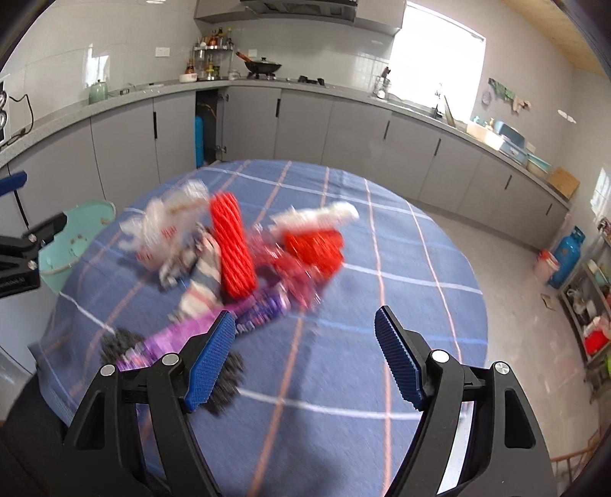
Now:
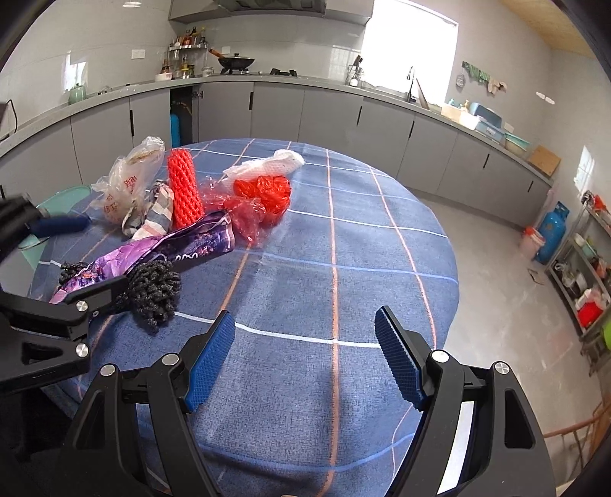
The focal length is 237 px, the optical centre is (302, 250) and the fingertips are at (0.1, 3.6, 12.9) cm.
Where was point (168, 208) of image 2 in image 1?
[216, 267]
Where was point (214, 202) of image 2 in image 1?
[265, 258]
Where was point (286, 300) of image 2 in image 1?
[343, 374]
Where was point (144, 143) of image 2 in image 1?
[185, 190]
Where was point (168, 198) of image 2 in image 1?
[214, 254]
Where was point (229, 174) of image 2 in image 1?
[278, 223]
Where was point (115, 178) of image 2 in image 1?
[151, 227]
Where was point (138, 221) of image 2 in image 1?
[178, 272]
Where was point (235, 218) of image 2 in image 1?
[289, 282]
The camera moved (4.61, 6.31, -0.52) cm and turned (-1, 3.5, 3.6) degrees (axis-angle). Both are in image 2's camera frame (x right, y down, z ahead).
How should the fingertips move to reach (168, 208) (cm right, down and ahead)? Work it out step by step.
Match in image 1: (216, 267)
Lens distortion: too large to triangulate
Depth ≈ 22.0 cm
Right of the camera ≈ -14.2 cm
Down from the camera ≈ -4.5 cm
From the fingertips = (right, down, depth) − fingertips = (-14.2, -4.5, 22.0) − (0.1, 3.6, 12.9) = (-14.3, -8.1, 9.1) cm
Between the fingers? no
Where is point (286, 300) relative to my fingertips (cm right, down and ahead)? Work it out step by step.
Match in image 1: (343, 374)
Lens distortion: too large to triangulate
Depth ≈ 19.6 cm
Right of the camera = (x − centre x) × depth / focal length = (286 − 302) × 19.6 / 237 = -1.3 cm
Down from the camera = (y − centre y) × depth / focal length = (300 − 250) × 19.6 / 237 = 4.1 cm
From the fingertips = (right, down, depth) − fingertips = (-1.3, 4.1, 19.6) − (0.1, 3.6, 12.9) = (-1.4, 0.5, 6.7) cm
Between the fingers? no
